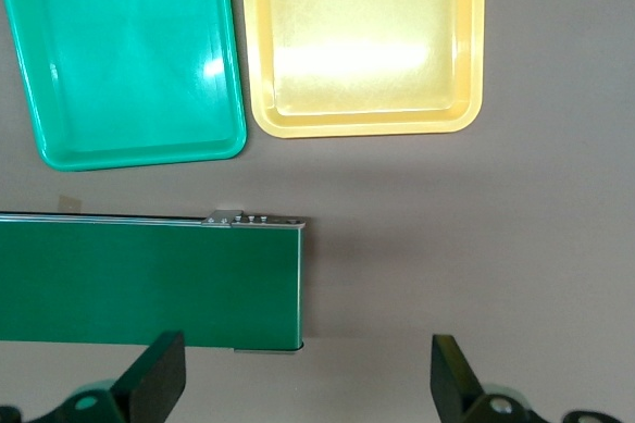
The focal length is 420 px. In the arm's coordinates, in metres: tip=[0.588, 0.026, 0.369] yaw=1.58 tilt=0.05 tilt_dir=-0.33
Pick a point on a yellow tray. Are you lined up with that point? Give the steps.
Yellow tray: at (365, 32)
Spot straight below the gripper: (333, 190)
Gap right in the image: about 0.043 m
Gap up in the image: about 0.189 m
Image right, in the arm's axes = (cos(yaw), sin(yaw)) = (cos(1.58), sin(1.58)) = (-0.009, 1.000)
Image up, in the arm's axes = (-sin(yaw), cos(yaw)) = (-1.000, -0.009)
Move = gap right * image right + gap up * image up = 0.043 * (-0.009, 1.000) + 0.189 * (-1.000, -0.009) = (-0.189, 0.041) m
Target = tip + move = (0.588, 0.026) + (-0.189, 0.041) = (0.399, 0.067) m
Length of the move = sqrt((-0.189)^2 + 0.041^2) = 0.193 m
Lined up (within 0.02 m)? 0.193 >= 0.02, so no
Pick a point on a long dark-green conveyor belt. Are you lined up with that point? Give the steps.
Long dark-green conveyor belt: at (142, 283)
Spot straight below the gripper: (333, 190)
Gap right in the image: about -0.219 m
Gap up in the image: about -0.094 m
Image right, in the arm's axes = (cos(yaw), sin(yaw)) = (cos(1.58), sin(1.58)) = (-0.009, 1.000)
Image up, in the arm's axes = (-sin(yaw), cos(yaw)) = (-1.000, -0.009)
Move = gap right * image right + gap up * image up = -0.219 * (-0.009, 1.000) + (-0.094) * (-1.000, -0.009) = (0.096, -0.218) m
Target = tip + move = (0.588, 0.026) + (0.096, -0.218) = (0.684, -0.192) m
Length of the move = sqrt(0.096^2 + (-0.218)^2) = 0.238 m
Lined up (within 0.02 m)? 0.238 >= 0.02, so no
